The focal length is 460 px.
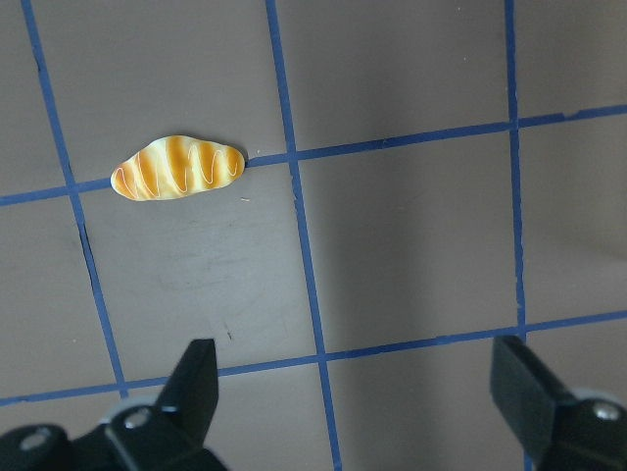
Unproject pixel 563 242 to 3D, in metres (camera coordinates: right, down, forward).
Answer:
(0.279, 0.010, 0.527)

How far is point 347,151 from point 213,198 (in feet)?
0.512

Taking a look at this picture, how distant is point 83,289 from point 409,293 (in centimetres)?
37.5

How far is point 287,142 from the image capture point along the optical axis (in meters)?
0.493

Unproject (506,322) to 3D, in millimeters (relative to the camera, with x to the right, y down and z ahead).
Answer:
(221, 105, 548)

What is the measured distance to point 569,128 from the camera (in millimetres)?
497

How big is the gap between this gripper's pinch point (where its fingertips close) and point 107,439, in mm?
85

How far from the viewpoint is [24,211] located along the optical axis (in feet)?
1.647

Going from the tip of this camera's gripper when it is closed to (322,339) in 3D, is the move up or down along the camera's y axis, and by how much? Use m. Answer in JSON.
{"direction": "down", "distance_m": 0.086}

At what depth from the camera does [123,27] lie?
0.462m

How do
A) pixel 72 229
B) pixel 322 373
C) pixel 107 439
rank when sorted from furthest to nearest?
pixel 322 373, pixel 72 229, pixel 107 439

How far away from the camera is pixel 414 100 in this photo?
19.15 inches

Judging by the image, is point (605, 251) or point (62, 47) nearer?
point (62, 47)

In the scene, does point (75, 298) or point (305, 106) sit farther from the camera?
point (75, 298)

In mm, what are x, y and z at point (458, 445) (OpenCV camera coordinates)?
(175, 271, 586)

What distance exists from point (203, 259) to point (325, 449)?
289 mm

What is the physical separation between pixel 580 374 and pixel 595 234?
17.9 cm

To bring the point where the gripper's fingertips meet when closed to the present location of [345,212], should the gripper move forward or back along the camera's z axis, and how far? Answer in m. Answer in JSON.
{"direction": "forward", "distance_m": 0.354}

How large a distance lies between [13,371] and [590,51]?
29.33 inches

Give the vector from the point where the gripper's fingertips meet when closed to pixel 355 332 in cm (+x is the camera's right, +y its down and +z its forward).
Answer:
(2.9, 7.8, 38.7)

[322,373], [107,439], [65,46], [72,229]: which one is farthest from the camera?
[322,373]

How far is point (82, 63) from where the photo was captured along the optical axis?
46.9 cm

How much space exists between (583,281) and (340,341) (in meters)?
0.295

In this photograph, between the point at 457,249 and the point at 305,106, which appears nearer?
the point at 305,106

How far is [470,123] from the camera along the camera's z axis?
1.618ft

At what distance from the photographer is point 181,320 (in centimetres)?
53.7

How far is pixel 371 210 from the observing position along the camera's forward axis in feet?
1.682
